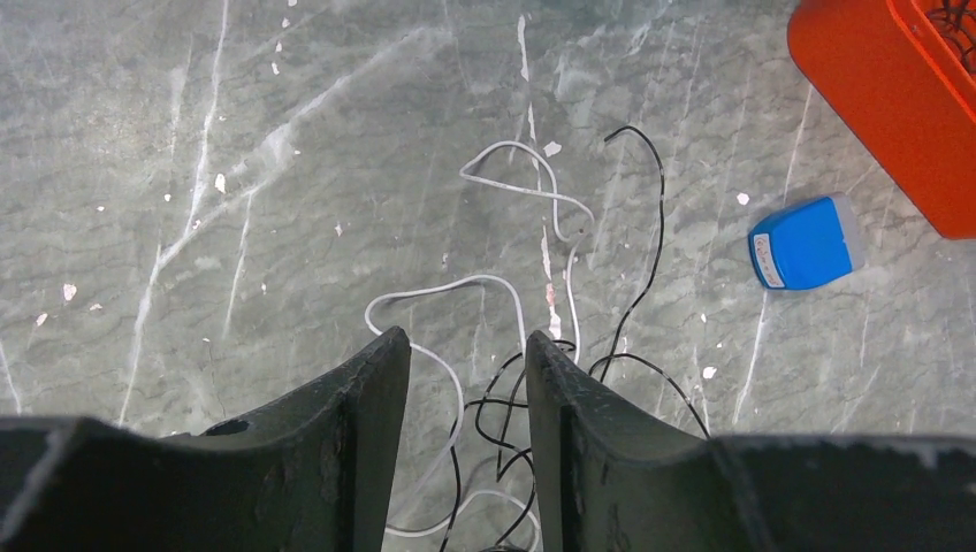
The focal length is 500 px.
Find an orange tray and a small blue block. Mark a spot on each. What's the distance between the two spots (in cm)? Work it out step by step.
Orange tray: pixel (879, 62), depth ≈ 24.6 cm
Small blue block: pixel (805, 240), depth ≈ 25.1 cm
Difference across the image ≈ 9.6 cm
Depth difference = 25.1 - 24.6 = 0.5 cm
Distance = √(difference across the image² + depth difference²) = √(9.6² + 0.5²) = 9.6 cm
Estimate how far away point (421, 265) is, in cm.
22.0
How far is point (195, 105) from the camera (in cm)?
19.6
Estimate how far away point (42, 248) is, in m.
0.182
